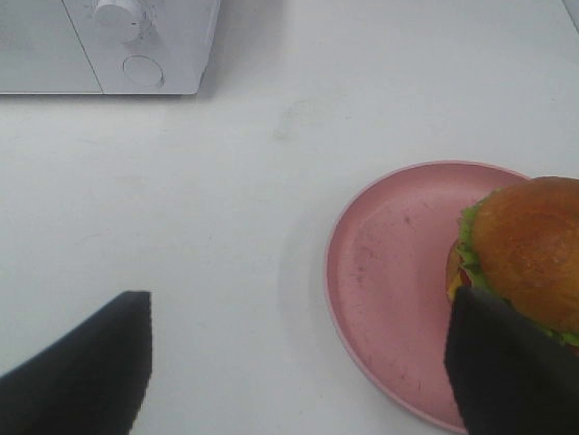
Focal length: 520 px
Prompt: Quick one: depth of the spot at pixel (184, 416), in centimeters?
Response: 34.7 centimeters

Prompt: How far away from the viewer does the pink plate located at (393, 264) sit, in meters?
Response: 0.401 meters

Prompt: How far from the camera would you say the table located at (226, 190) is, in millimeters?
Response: 453 millimeters

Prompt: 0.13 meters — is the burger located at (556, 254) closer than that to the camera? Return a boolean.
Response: false

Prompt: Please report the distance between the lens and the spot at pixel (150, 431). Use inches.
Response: 13.5 inches

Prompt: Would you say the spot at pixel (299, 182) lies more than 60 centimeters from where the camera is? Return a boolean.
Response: false

